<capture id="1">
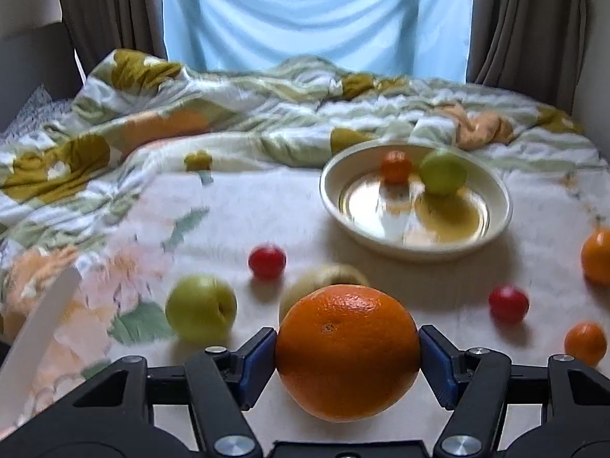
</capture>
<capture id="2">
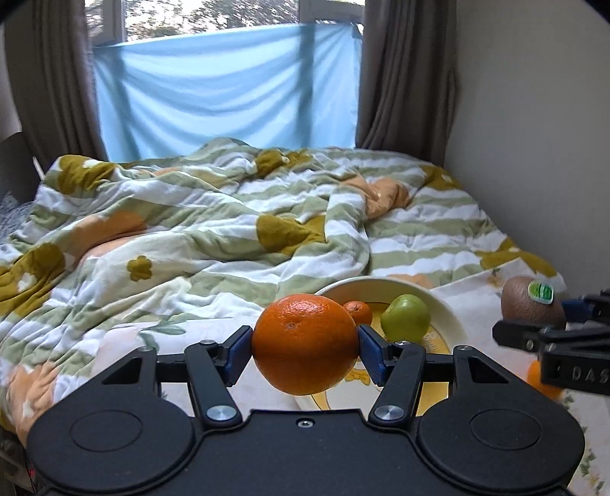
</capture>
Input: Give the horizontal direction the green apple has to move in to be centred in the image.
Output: Left.
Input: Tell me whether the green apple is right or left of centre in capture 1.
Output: Left.
